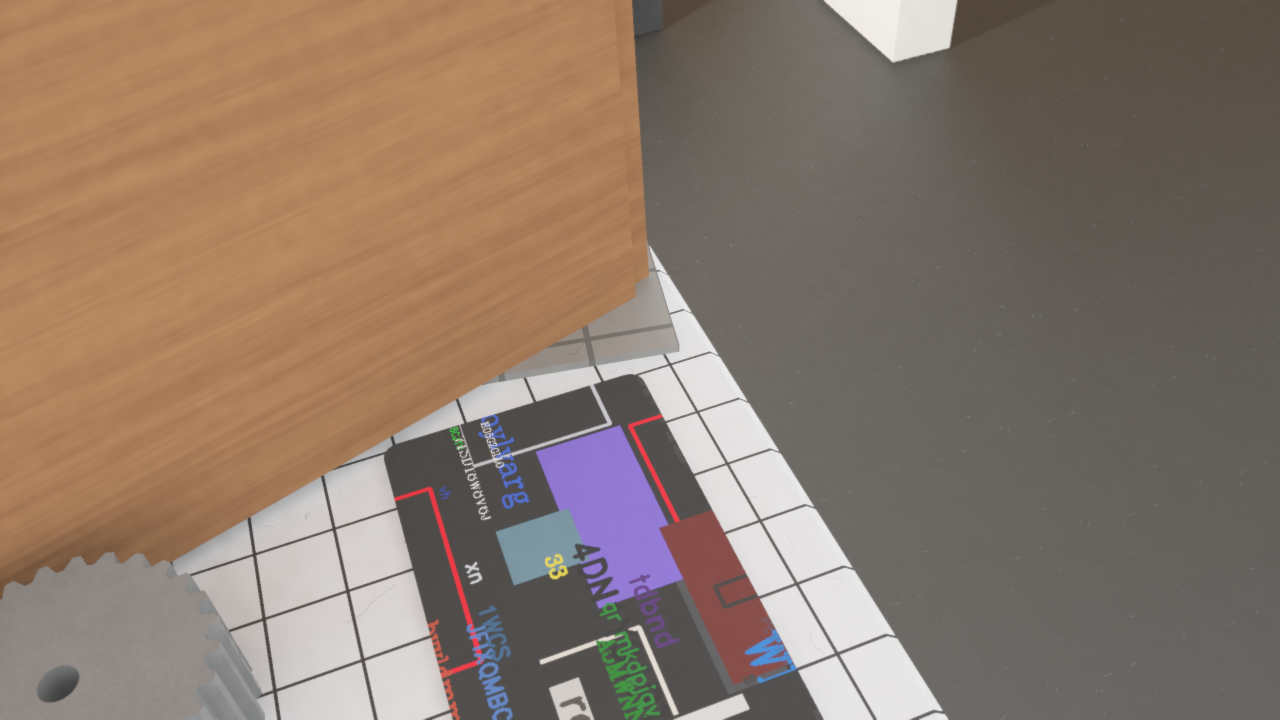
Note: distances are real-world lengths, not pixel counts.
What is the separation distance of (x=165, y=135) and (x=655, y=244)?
5.254 feet

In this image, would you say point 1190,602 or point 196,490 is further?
point 1190,602

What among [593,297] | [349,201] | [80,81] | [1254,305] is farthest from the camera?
[1254,305]

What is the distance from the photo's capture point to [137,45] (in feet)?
0.469

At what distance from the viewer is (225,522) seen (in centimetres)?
19.7

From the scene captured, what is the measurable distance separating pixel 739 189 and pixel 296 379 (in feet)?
5.536

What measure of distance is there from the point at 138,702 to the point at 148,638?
1.0 centimetres

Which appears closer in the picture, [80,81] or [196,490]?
[80,81]

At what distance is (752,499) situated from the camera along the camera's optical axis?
200mm

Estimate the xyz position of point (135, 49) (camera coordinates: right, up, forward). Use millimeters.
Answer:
(-67, 41, 143)

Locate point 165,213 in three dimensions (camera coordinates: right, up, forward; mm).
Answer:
(-69, 21, 158)

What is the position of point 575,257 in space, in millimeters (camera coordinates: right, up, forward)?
(-13, 21, 219)

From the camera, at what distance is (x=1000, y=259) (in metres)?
1.672

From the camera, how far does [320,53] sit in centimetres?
16.0

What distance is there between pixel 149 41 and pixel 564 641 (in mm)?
109

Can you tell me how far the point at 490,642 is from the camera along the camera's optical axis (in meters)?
0.181

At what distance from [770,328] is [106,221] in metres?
1.462

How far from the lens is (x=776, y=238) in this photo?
5.700ft

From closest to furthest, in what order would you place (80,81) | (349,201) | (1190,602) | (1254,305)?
(80,81) < (349,201) < (1190,602) < (1254,305)

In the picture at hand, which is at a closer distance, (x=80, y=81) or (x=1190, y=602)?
(x=80, y=81)

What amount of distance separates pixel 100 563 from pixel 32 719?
2.6cm

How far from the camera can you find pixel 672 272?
1.692 metres

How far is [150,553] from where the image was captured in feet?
0.624
